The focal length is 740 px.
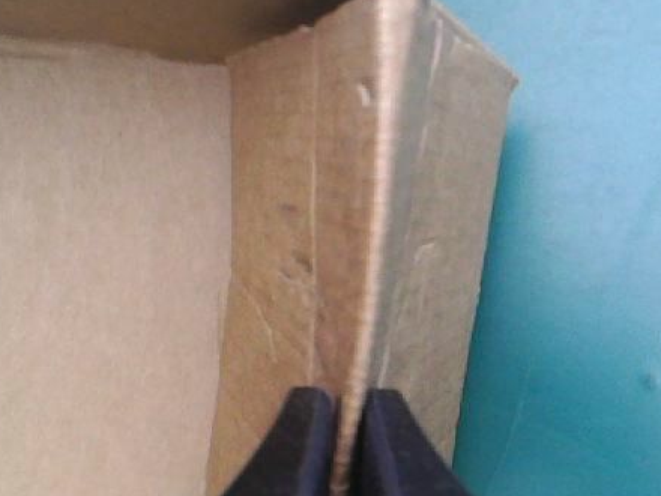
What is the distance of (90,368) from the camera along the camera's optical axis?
24.4 cm

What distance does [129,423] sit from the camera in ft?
0.789

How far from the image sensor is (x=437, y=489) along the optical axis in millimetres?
88

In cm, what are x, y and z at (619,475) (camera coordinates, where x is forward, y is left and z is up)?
(20.3, -7.9, -6.2)

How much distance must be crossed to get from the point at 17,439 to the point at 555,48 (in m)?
0.213

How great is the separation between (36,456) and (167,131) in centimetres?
11.6

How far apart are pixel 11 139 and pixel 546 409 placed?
191 mm

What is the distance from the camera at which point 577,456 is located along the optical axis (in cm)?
20.7

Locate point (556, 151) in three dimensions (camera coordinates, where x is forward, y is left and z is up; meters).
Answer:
(0.218, -0.066, 0.028)

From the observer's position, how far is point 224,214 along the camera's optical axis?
229 mm

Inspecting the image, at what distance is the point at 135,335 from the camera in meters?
0.239

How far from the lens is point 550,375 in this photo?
0.693ft

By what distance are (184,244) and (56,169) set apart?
5.2cm

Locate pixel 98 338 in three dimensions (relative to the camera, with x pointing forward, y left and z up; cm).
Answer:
(24.3, 7.5, -3.0)

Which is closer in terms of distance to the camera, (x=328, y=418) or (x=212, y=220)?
(x=328, y=418)

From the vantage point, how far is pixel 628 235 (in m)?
0.209

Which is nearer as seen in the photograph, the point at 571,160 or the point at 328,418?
the point at 328,418

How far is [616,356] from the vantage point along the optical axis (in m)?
0.206

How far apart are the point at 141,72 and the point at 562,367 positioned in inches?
6.11

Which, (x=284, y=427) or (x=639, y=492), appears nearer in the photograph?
(x=284, y=427)

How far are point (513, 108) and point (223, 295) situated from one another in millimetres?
105
